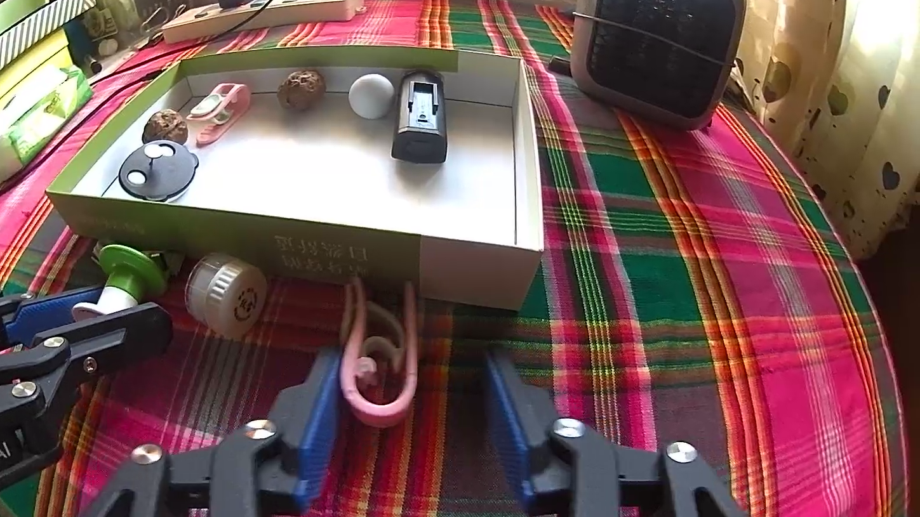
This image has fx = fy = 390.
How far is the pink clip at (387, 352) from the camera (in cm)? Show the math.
Actual size ≈ 2.3 cm
Opposite edges: (343, 351), (417, 354)
Apparent size = sqrt((417 - 343)^2 + (354 - 351)^2) = 74 px
Depth = focal length * actual size / apparent size = 390 * 2.3 / 74 = 12.1 cm
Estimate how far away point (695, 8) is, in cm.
15.3
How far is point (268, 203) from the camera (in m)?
0.173
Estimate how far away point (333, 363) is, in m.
0.106
